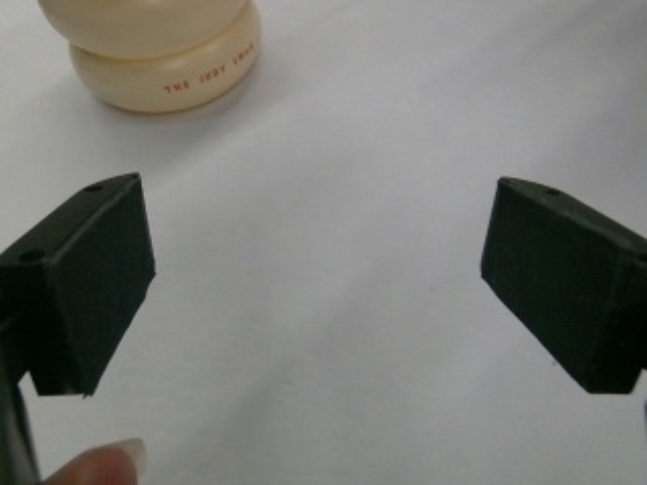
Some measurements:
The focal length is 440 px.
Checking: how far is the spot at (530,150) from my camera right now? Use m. Approximately 0.214 metres
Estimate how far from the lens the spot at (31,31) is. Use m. Approximately 0.275 metres
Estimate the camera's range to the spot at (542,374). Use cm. Approximately 15.6 centimetres
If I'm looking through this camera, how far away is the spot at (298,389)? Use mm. Approximately 152 millimetres
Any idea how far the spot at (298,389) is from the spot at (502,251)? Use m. Approximately 0.086 metres
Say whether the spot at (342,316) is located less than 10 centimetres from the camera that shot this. No
